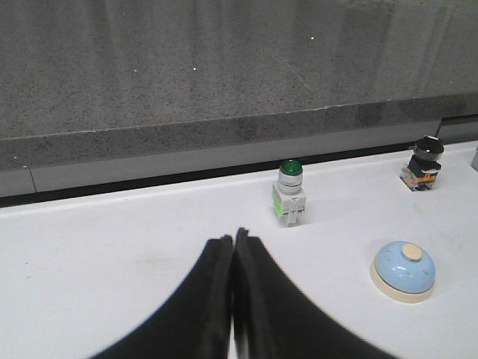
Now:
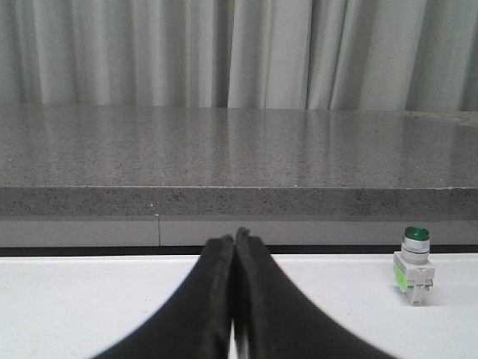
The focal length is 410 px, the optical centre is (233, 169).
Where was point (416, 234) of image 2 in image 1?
[290, 170]
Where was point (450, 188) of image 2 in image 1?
[327, 107]
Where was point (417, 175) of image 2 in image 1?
[298, 91]
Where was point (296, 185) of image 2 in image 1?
[177, 120]
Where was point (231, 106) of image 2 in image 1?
out of view
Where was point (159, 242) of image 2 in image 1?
[35, 189]
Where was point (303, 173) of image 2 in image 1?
[186, 99]
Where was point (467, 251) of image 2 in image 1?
[340, 158]
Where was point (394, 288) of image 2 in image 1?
[272, 209]
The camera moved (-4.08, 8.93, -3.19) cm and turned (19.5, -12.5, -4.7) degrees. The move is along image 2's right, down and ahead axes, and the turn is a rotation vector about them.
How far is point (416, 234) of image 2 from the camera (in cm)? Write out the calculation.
Same point in image 1: (290, 170)
Lens distortion: small
Corrected for the turn = (290, 170) rotated by (-19.5, 12.5, 4.7) degrees = (387, 330)
Disparity in y = 330 - 234 = 96 px
Pixels from centre = 330 - 169 = 161 px
Depth = (focal length × move down - pixels from centre × move ahead) / disparity = (410 × 8.93 - 161 × (-3.19)) / 96 = (3661.3 - (-513.59)) / 96 = 4174.89 / 96 = 43.5 cm
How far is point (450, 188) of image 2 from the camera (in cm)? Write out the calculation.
Same point in image 1: (327, 107)
Lens distortion: small
Corrected for the turn = (327, 107) rotated by (-19.5, 12.5, 4.7) degrees = (429, 262)
Disparity in y = 262 - 188 = 74 px
Pixels from centre = 262 - 169 = 93 px
Depth = (focal length × move down - pixels from centre × move ahead) / disparity = (410 × 8.93 - 93 × (-3.19)) / 74 = (3661.3 - (-296.67)) / 74 = 3957.97 / 74 = 53.5 cm
